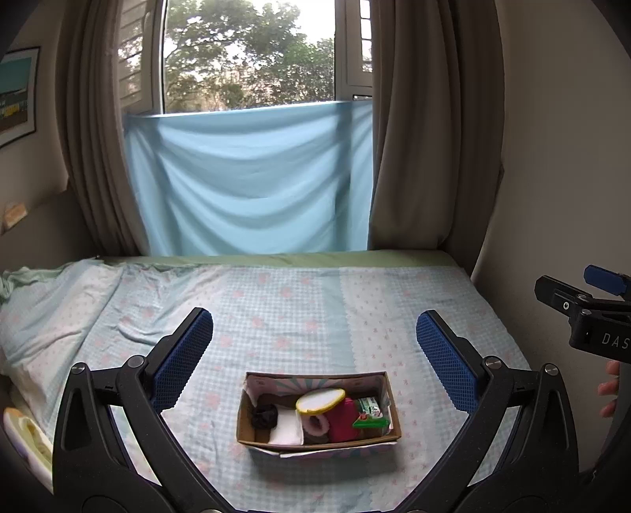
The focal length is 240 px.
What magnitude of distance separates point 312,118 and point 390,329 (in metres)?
0.891

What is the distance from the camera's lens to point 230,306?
2.549 ft

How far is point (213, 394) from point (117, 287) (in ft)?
2.399

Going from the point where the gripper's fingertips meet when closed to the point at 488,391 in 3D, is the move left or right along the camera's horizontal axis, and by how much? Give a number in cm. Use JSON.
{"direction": "right", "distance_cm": 5.5}

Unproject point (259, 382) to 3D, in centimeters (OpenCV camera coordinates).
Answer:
(-13.1, 32.6, 48.5)

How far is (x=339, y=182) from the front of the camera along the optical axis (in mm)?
1129

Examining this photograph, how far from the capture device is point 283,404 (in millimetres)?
486

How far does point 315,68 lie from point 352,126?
322 millimetres

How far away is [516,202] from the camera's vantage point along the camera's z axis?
0.720 meters

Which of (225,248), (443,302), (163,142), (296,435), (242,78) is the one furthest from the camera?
(225,248)

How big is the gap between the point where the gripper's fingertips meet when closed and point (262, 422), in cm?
46.9

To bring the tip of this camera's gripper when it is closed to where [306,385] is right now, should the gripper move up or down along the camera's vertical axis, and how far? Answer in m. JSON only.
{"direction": "down", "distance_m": 0.296}

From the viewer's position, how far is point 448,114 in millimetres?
709

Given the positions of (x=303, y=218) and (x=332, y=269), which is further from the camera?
(x=303, y=218)

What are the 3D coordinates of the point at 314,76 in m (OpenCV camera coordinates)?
(-0.007, -0.733, 0.903)

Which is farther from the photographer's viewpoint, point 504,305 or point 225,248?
point 225,248

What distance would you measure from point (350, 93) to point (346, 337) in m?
0.974

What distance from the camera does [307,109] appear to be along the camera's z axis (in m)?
0.952

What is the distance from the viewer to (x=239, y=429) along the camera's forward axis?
0.351 m

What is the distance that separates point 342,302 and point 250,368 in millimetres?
371

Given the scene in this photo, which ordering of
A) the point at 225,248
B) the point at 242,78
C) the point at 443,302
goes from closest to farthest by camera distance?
the point at 443,302
the point at 242,78
the point at 225,248

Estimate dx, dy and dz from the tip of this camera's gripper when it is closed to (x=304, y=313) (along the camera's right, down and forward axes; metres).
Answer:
(-0.038, 0.197, 0.628)

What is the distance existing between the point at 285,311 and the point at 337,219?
61.2cm

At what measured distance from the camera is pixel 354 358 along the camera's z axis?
0.611 metres

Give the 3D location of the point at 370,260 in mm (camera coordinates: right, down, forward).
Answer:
(224, 80, 992)

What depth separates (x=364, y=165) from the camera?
1.087 metres

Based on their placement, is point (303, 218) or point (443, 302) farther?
point (303, 218)
